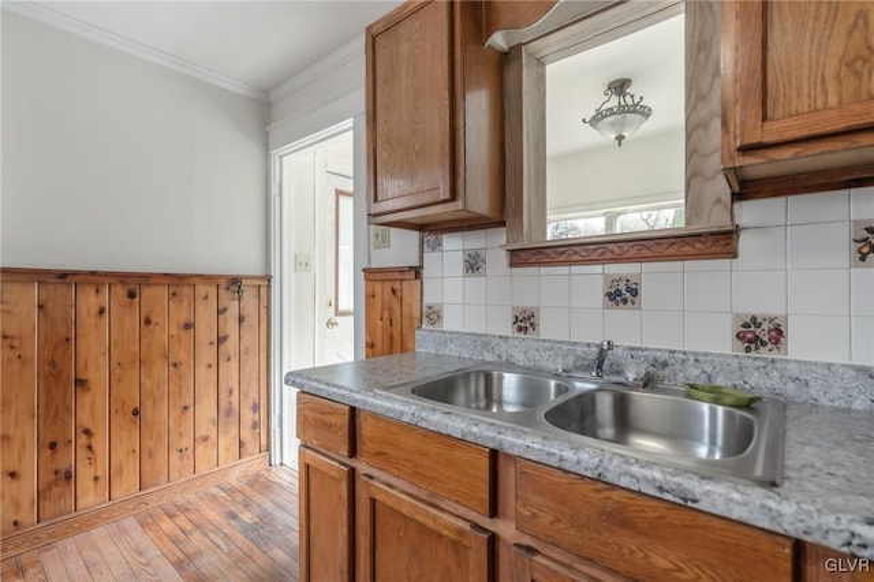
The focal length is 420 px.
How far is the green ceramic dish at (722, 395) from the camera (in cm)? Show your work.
Edges: (684, 388), (759, 401)
Actual size ≈ 17.8 cm
Apparent size = √((759 - 684)² + (401 - 388)²) = 76 px
Depth = focal length · actual size / apparent size = 420 · 17.8 / 76 = 98.4 cm
